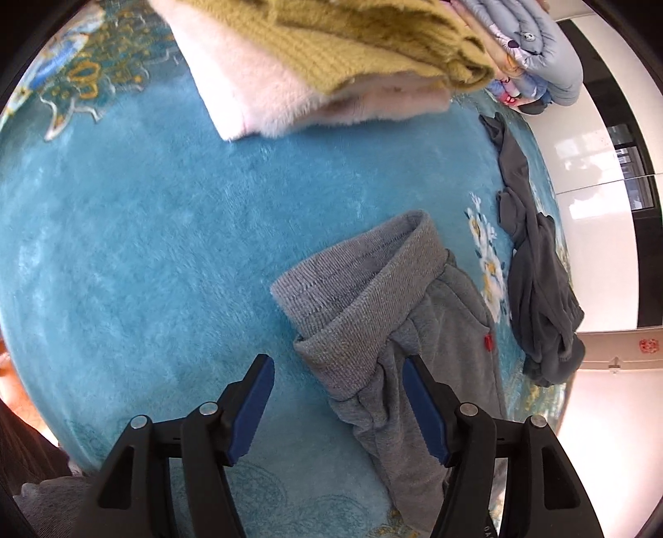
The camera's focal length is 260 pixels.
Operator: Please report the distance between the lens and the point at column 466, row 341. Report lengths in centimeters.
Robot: about 20.1 cm
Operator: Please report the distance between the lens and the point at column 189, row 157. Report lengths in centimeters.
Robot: about 12.5 cm
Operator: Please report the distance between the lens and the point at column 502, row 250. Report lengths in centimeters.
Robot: about 34.9 cm
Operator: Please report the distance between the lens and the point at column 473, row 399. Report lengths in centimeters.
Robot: about 22.1 cm
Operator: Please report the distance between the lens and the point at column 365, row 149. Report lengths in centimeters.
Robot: about 20.5 cm
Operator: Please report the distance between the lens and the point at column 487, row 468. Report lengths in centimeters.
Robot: about 4.4 cm
